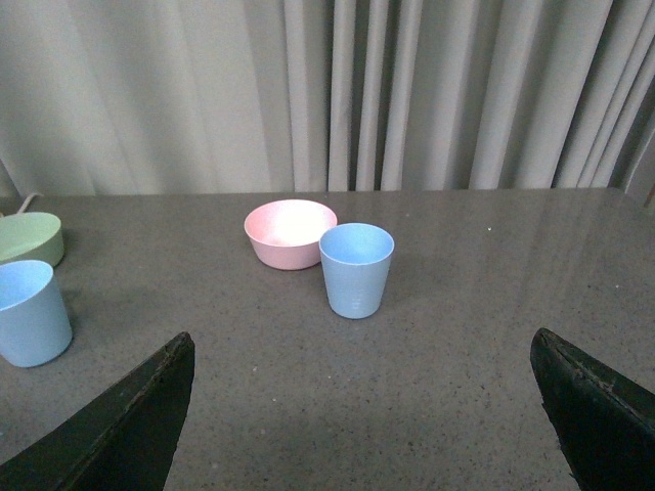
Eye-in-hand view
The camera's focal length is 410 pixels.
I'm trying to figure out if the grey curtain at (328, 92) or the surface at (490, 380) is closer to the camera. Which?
I'd say the surface at (490, 380).
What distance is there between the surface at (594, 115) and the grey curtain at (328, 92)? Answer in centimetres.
About 40.9 centimetres apart.
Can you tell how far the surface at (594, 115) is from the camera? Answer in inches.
24.4 inches.
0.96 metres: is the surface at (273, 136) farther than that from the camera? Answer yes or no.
no
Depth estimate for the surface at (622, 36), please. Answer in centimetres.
It's 55.1 centimetres away.
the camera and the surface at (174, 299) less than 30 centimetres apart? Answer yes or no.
no
